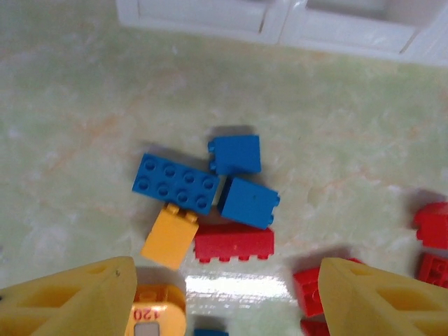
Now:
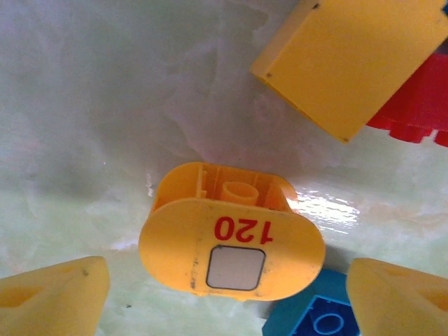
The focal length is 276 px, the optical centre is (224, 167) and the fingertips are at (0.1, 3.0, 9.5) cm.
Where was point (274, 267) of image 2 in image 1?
[164, 330]
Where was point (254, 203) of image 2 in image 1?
[154, 300]
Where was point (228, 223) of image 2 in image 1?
[138, 312]
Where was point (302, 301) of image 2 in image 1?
out of view
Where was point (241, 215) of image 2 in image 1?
[143, 307]
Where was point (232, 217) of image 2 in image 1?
[140, 309]
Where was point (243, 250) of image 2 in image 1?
[148, 324]
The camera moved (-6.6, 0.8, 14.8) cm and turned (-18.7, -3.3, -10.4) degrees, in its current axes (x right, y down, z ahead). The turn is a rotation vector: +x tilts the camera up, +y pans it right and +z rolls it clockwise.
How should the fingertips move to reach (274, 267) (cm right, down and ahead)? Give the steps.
Match in image 1: (164, 330)
Lens distortion: small
With the camera's turn undone = (164, 330) rotated by (18.7, 3.3, 10.4) degrees = (169, 214)
Disparity in x = 169 - 274 = -105 px
Pixels from centre = 169 - 224 = -55 px
Depth = (focal length × move right - pixels from centre × move ahead) / disparity = (276 × (-6.6) - (-55) × 14.8) / (-105) = (-1821.6 - (-814)) / (-105) = -1007.6 / (-105) = 9.6 cm
Right of the camera = (x - centre x) × depth / focal length = (274 - 224) × 9.6 / 276 = 1.7 cm
Down from the camera = (y - centre y) × depth / focal length = (267 - 167) × 9.6 / 276 = 3.5 cm
Offset = (right, down, depth) - fingertips = (1.7, 3.5, 9.6) - (0.1, 3.0, 9.5) = (1.6, 0.5, 0.1) cm
If I closed now, would that point be between the fingertips? yes
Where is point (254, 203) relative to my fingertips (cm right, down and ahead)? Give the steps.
Match in image 1: (154, 300)
Lens distortion: small
With the camera's turn undone = (154, 300) rotated by (18.7, 3.3, 10.4) degrees = (163, 189)
Disparity in x = 163 - 254 = -91 px
Pixels from centre = 163 - 224 = -61 px
Depth = (focal length × move right - pixels from centre × move ahead) / disparity = (276 × (-6.6) - (-61) × 14.8) / (-91) = (-1821.6 - (-902.8)) / (-91) = -918.8 / (-91) = 10.1 cm
Right of the camera = (x - centre x) × depth / focal length = (254 - 224) × 10.1 / 276 = 1.1 cm
Down from the camera = (y - centre y) × depth / focal length = (203 - 167) × 10.1 / 276 = 1.3 cm
Offset = (right, down, depth) - fingertips = (1.1, 1.3, 10.1) - (0.1, 3.0, 9.5) = (1.0, -1.7, 0.6) cm
If I closed now, would that point be between the fingertips? maybe
